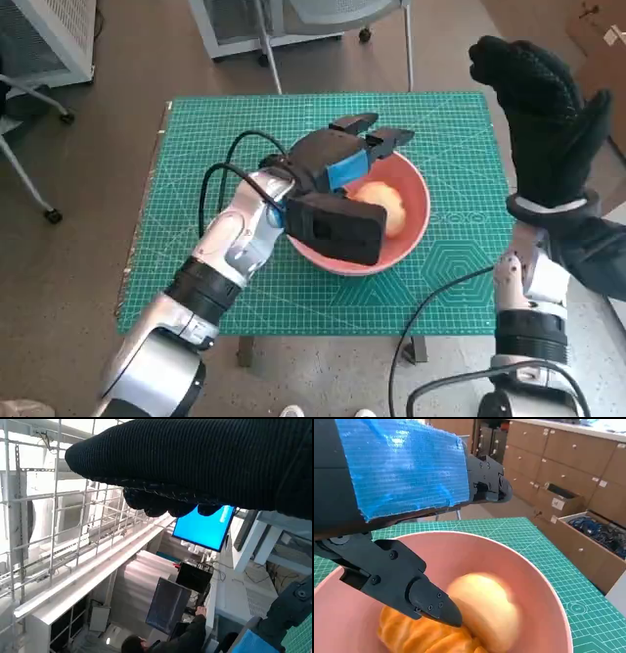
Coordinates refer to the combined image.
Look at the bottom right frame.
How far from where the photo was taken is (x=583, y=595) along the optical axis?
0.289 metres

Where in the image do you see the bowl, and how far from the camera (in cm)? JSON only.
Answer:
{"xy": [543, 589], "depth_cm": 16.8}

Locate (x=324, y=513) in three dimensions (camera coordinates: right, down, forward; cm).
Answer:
(-3.8, -0.6, 5.0)

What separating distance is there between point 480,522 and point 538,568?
171 millimetres

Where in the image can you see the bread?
(482, 611)

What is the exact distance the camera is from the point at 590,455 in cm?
145.3

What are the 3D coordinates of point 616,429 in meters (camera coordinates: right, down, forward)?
(1.097, -0.801, 1.412)

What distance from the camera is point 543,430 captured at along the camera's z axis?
5.888ft

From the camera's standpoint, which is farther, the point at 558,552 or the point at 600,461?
the point at 600,461

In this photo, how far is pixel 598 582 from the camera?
122.5cm

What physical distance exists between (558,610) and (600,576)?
1.319m

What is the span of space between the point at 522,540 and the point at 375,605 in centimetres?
30.1

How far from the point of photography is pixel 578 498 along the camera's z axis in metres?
1.519

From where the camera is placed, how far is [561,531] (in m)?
1.428

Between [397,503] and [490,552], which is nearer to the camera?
[397,503]

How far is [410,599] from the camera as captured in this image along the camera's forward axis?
0.284 ft

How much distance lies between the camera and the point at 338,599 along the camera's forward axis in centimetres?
15.5

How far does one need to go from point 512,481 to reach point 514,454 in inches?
11.98
